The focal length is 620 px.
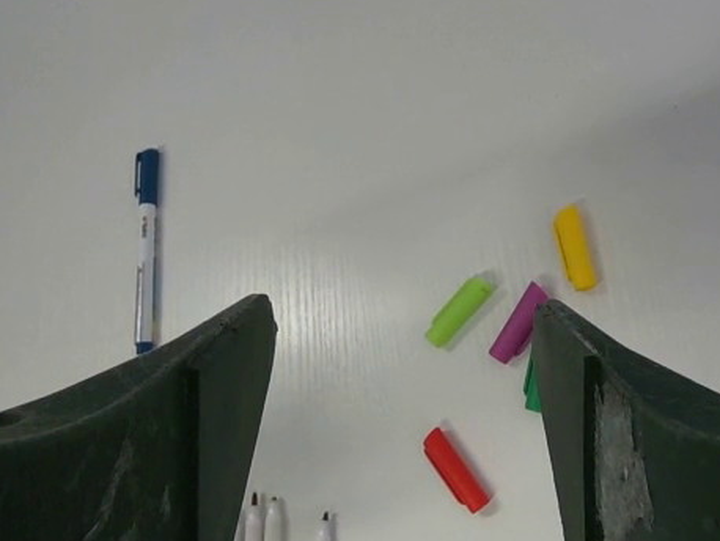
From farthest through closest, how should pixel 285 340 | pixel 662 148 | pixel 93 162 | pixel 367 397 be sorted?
1. pixel 93 162
2. pixel 285 340
3. pixel 367 397
4. pixel 662 148

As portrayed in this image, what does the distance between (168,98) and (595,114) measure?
0.977 ft

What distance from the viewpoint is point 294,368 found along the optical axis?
356mm

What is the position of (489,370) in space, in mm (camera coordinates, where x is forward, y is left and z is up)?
(307, -65, -50)

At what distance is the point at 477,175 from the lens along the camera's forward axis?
0.332 metres

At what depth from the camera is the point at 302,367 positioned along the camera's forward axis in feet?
1.161

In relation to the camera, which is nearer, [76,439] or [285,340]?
[76,439]

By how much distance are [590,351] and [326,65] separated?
33.4 cm

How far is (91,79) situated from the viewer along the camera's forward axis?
492 mm

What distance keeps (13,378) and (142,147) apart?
0.593 feet

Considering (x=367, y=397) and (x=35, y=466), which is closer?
(x=35, y=466)

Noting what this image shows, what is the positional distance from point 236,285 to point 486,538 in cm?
20.2

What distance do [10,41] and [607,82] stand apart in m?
0.502

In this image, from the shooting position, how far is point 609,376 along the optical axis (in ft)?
0.296

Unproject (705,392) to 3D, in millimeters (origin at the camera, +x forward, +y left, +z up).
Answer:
(84, -49, -17)

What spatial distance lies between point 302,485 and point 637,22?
0.304 meters

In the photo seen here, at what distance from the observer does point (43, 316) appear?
0.454 m

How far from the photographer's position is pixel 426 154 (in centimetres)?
34.8

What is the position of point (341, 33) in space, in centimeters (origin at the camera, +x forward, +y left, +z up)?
(39.5, 1.2, 15.3)

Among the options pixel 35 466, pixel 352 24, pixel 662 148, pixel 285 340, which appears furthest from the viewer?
pixel 352 24

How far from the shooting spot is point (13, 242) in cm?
48.6

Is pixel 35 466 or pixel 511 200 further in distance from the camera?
pixel 511 200

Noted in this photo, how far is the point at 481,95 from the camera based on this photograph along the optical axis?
0.341 m
